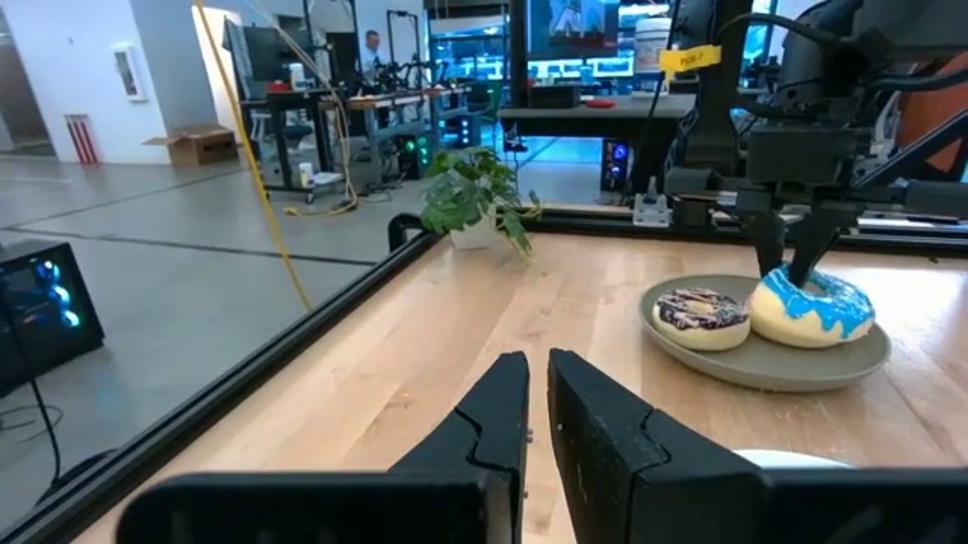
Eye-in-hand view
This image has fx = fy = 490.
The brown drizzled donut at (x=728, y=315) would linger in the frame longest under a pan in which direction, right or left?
right
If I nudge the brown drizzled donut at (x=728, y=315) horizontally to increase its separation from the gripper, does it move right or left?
right
